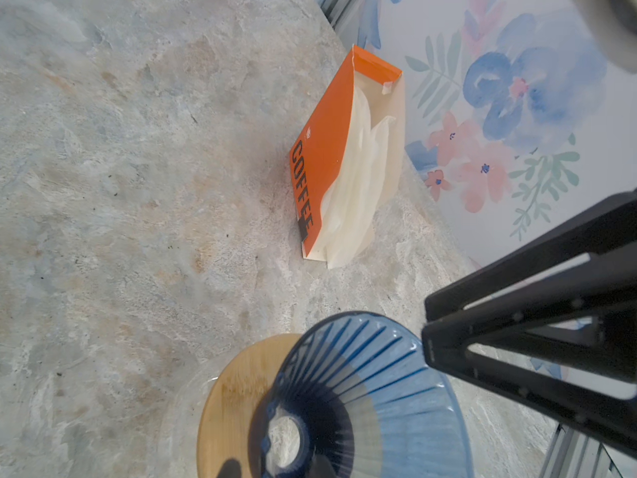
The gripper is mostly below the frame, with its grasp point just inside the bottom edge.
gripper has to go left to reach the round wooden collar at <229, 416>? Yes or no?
yes

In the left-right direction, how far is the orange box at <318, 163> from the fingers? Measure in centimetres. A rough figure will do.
It's 4 centimetres to the right.

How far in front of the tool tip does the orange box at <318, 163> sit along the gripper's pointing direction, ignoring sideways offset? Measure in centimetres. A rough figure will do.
Around 28 centimetres to go.

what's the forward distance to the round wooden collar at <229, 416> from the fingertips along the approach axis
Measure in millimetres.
The round wooden collar at <229, 416>: 50 millimetres.

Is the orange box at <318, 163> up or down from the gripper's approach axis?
To aim directly at the orange box at <318, 163>, the end effector must shift, in its own frame, up.

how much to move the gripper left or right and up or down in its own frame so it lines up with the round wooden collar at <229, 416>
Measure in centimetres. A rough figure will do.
You'd move 2 centimetres to the left and 3 centimetres down.

